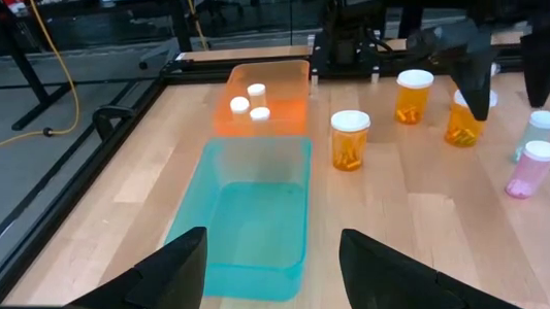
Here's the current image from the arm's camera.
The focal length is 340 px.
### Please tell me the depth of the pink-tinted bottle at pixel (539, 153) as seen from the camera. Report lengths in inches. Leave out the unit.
13.0

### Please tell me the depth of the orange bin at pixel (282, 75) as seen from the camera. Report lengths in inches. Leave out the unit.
21.6

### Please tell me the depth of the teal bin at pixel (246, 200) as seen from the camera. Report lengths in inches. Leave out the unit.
16.6

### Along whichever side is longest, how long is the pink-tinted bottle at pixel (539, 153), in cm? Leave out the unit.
6.6

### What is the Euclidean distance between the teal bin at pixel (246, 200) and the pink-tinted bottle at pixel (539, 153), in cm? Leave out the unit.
31.0

